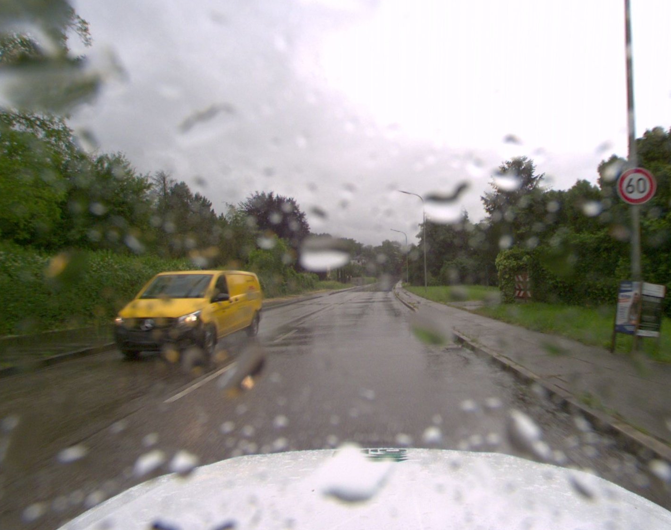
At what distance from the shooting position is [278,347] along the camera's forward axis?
10.9m

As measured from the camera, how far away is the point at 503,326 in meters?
12.2

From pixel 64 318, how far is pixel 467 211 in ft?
217

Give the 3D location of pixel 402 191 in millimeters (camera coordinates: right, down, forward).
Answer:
(5798, -6022, 38064)

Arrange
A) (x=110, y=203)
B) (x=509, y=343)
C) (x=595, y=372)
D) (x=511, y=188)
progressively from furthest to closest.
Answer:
(x=511, y=188), (x=110, y=203), (x=509, y=343), (x=595, y=372)

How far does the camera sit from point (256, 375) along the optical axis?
25.1 ft

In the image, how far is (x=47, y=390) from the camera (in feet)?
23.1

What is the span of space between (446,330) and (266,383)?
726 centimetres

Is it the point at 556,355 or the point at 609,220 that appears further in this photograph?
the point at 609,220

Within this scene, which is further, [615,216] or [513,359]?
[615,216]

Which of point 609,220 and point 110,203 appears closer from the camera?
point 609,220

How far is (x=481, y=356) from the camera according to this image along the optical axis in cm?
894

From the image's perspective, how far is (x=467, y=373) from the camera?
7217mm

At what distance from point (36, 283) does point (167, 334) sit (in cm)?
674

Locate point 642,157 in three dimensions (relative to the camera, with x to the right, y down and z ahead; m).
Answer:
(8.55, -2.96, 12.18)

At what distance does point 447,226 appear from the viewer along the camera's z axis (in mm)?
73157

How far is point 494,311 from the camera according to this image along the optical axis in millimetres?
14961

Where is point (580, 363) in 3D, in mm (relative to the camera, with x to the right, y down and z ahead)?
(3868, 1524, 6895)

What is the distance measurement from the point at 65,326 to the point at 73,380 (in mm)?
8480

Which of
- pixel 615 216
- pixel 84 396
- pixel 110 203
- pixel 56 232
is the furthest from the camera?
pixel 110 203

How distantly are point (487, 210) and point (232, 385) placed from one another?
55068 mm

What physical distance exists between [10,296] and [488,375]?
12.9 meters

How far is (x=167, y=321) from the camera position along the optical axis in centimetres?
1003
